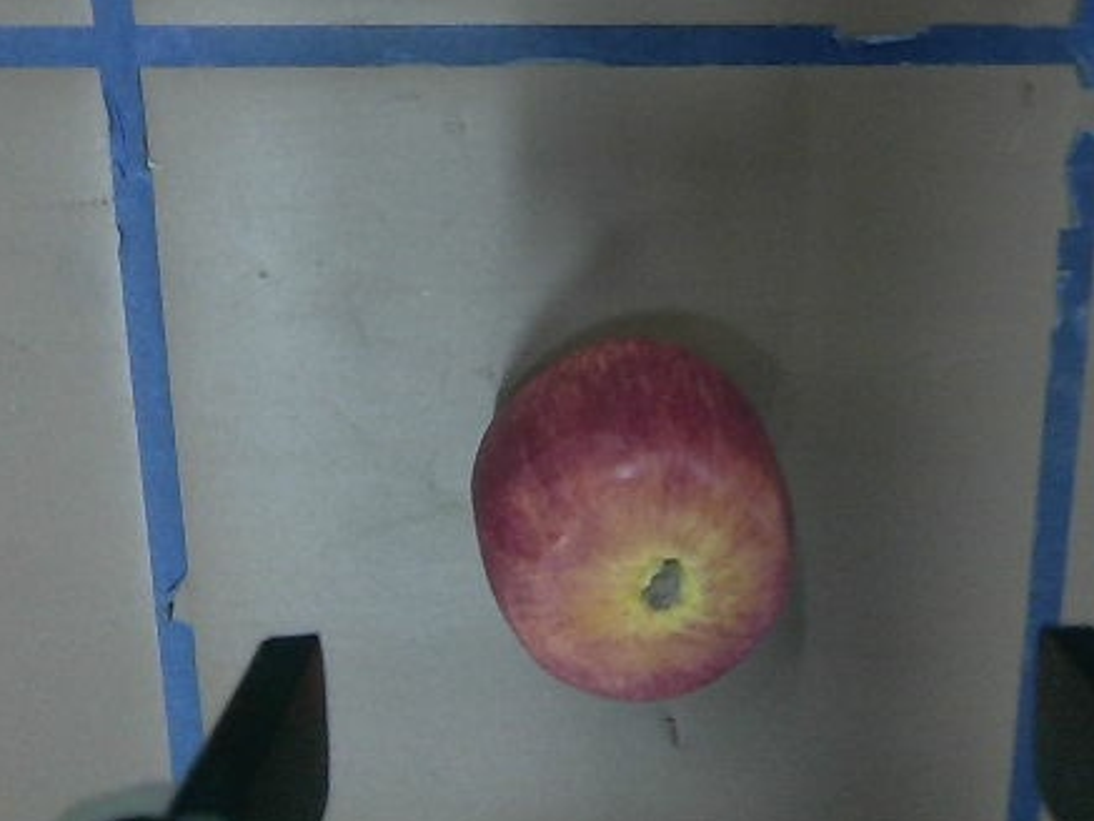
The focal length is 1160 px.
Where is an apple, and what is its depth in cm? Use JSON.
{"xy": [629, 491], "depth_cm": 24.5}
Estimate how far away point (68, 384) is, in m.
0.304
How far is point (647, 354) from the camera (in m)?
0.280
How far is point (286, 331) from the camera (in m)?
0.301
